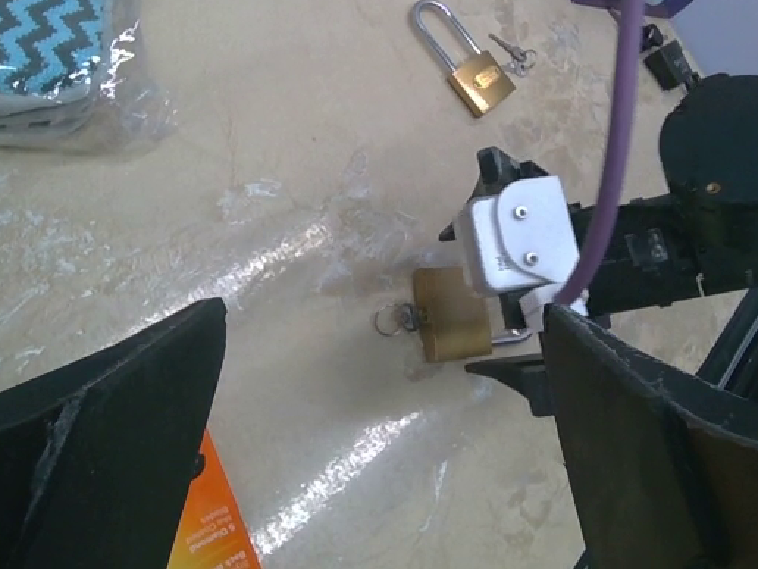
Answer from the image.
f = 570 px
In a straight line, how far is the plastic bag near [40, 68] from the fingertips (cm)? Just the number.
24.5
Along the gripper's pointing direction, how far is the fingertip plane from the brass padlock near [481, 83] (cm)? Just the number.
34.4
Relative to my fingertips, how far to the side is the brass padlock near [481, 83] (cm)? Just the number. Use signs: + is right.
7.0
